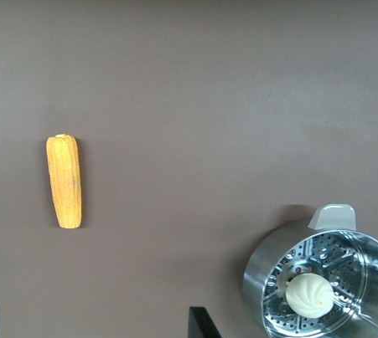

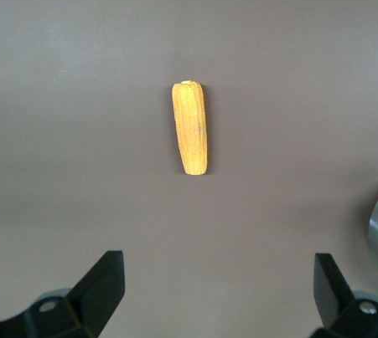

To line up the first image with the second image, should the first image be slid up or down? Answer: up
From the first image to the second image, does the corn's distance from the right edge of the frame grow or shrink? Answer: shrink
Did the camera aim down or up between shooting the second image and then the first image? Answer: up
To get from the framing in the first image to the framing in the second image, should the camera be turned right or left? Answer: left
